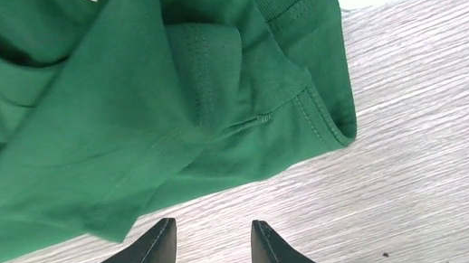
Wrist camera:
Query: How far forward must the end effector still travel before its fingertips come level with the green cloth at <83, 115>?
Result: Approximately 4.0 centimetres.
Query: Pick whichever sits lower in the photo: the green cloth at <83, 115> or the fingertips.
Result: The fingertips.
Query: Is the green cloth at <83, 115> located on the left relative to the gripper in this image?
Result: yep
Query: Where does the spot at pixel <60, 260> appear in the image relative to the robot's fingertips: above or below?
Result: Below.
